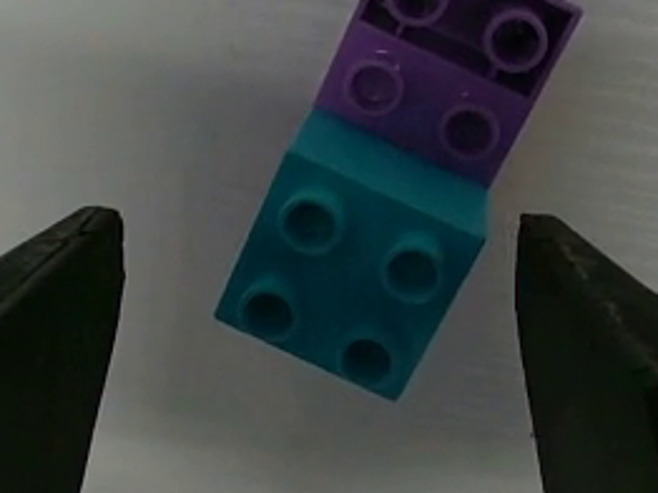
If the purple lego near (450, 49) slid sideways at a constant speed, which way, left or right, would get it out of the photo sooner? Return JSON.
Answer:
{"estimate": "right"}
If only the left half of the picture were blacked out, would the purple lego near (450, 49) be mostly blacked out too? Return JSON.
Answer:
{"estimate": "no"}
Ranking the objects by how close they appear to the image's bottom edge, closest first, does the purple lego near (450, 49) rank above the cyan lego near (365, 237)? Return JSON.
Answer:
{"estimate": "no"}
